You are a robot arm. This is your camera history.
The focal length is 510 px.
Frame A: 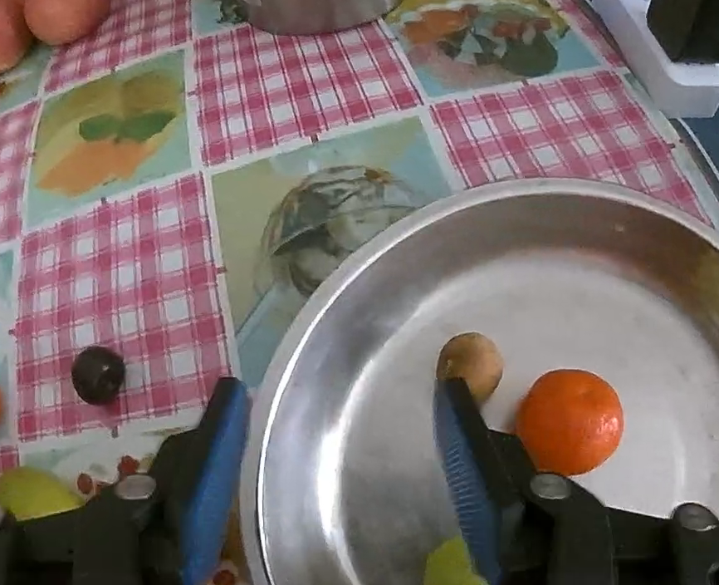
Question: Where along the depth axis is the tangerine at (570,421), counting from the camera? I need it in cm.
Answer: 16.0 centimetres.

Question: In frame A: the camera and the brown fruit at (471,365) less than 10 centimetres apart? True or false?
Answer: False.

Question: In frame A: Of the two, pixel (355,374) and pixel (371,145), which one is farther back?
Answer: Pixel (371,145).

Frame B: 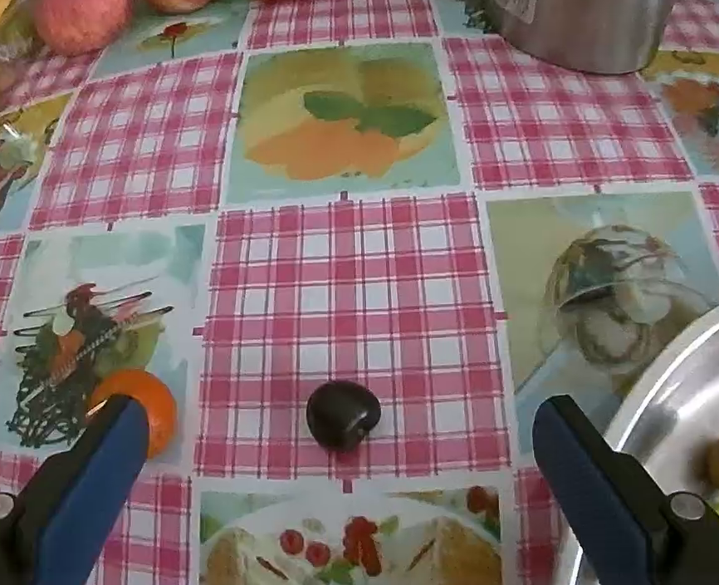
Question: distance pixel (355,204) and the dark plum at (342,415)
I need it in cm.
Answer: 10.3 centimetres.

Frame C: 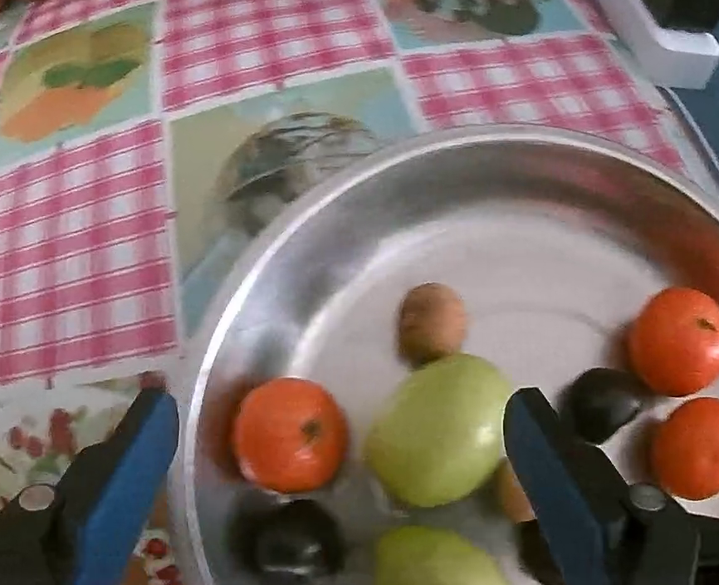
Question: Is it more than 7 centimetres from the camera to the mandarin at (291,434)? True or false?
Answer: True.

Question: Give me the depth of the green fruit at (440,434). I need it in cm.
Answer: 14.1 centimetres.

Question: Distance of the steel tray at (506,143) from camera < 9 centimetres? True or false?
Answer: False.

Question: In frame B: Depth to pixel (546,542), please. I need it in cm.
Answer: 16.5 centimetres.

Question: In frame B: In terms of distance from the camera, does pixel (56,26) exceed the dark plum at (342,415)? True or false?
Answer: True.

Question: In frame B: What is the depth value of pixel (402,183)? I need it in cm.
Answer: 23.8 centimetres.

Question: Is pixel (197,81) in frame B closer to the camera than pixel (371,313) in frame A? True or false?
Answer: False.

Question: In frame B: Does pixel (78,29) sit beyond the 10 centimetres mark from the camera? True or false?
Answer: True.

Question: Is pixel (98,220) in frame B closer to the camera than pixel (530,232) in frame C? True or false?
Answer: False.

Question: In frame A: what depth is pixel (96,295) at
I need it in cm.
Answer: 23.5 centimetres.

